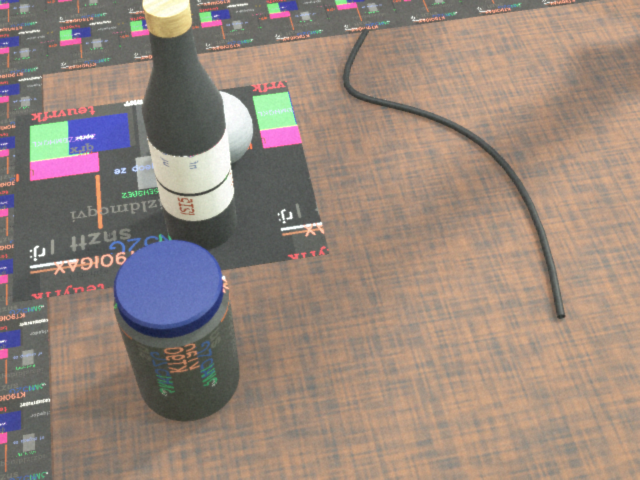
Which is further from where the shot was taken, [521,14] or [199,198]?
[521,14]

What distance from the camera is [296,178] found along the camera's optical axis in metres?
0.811

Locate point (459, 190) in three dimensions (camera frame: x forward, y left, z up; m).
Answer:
(0.803, -0.123, 0.044)

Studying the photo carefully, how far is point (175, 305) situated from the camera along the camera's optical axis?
57.4 cm

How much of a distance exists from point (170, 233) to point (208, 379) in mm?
177

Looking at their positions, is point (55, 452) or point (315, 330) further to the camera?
point (315, 330)

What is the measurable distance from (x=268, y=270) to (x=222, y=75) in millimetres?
242

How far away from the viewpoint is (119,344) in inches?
27.80

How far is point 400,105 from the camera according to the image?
85.9 cm

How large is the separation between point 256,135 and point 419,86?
0.169 meters

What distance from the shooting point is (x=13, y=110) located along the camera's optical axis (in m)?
2.182

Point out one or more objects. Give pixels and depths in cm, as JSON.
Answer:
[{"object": "jar", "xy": [178, 329], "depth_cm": 56.9}]

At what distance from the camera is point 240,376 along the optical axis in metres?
0.689

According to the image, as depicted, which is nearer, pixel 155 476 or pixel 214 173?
pixel 155 476

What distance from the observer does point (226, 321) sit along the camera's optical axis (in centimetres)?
60.3

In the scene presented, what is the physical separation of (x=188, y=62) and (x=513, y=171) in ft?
1.071

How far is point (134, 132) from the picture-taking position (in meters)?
0.845

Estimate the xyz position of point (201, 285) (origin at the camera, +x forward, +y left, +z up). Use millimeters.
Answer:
(584, 76, -29)
